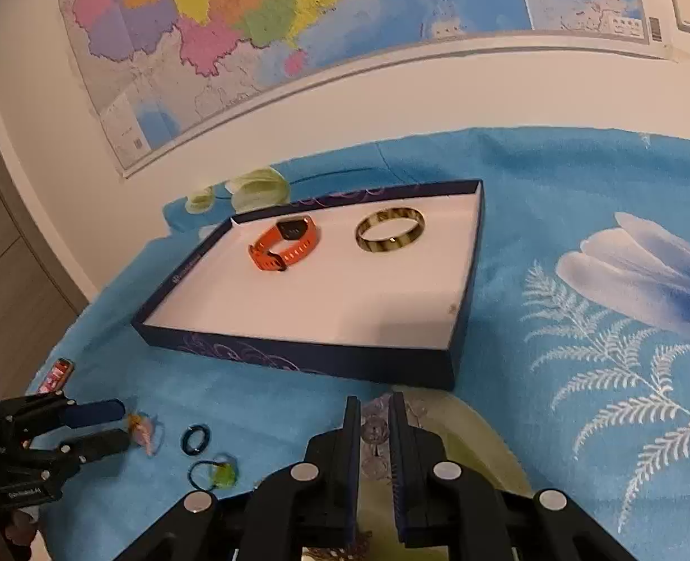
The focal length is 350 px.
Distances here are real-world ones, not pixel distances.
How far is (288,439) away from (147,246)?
55.9cm

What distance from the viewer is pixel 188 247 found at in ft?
1.529

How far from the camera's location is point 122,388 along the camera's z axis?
0.262 metres

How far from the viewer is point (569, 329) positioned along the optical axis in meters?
0.160

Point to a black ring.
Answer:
(196, 439)

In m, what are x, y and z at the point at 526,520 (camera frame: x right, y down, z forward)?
(0.039, 0.051, 0.053)

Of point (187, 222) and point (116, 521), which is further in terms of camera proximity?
point (187, 222)

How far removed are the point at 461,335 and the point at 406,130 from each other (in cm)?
29.6

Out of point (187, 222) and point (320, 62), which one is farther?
point (187, 222)

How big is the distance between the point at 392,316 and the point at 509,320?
74 millimetres

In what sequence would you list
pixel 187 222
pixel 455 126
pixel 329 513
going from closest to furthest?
pixel 329 513 → pixel 455 126 → pixel 187 222

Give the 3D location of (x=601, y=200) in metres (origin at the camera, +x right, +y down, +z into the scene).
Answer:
(0.224, -0.079, 0.237)

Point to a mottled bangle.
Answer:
(391, 230)

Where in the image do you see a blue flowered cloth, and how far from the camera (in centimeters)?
[622,327], 14.5 centimeters

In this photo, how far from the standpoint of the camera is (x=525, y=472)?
112 mm

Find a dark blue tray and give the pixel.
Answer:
(314, 355)

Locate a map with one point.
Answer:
(314, 18)

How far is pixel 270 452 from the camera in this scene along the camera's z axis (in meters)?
0.166

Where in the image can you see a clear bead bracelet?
(377, 433)

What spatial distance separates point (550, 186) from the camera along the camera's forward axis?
278 millimetres

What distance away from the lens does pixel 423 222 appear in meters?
0.281

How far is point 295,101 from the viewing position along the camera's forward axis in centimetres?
40.6

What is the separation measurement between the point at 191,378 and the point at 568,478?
0.824 feet
